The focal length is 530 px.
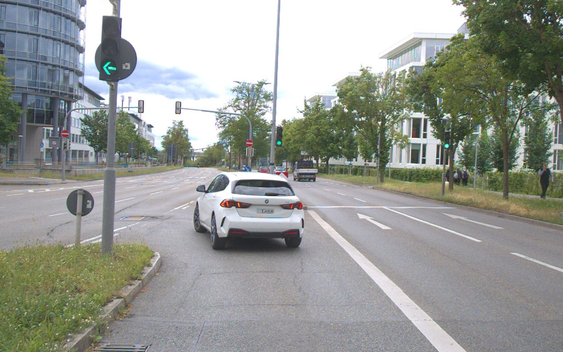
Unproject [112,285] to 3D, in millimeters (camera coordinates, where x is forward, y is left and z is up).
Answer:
(6285, 1987, -1225)

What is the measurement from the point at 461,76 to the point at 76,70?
67.4 meters

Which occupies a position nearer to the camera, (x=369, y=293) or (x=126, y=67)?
(x=369, y=293)

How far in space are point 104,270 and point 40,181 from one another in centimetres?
3793

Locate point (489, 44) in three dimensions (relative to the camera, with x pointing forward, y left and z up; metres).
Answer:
(18.11, -7.21, 4.35)

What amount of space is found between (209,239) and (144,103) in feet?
109

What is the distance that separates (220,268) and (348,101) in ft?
133

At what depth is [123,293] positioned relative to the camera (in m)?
5.97

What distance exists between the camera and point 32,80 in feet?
238

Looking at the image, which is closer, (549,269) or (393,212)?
(549,269)

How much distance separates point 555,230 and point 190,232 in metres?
9.57

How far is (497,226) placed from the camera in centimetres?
1507

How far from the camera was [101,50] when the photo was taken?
25.0ft

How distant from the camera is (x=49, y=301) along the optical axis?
4894 mm

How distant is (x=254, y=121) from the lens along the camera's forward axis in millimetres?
50009

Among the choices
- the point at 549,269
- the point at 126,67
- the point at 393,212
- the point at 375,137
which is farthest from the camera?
the point at 375,137

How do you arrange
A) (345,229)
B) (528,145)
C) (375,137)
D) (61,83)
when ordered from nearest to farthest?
1. (345,229)
2. (528,145)
3. (375,137)
4. (61,83)

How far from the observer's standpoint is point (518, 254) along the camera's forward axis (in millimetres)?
10052

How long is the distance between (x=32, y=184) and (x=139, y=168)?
40060 mm

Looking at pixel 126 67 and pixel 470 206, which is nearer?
pixel 126 67

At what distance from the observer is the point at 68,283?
6.13m

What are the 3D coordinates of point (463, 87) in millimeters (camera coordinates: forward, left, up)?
(23458, -8167, 3777)

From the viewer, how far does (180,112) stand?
43.3 meters
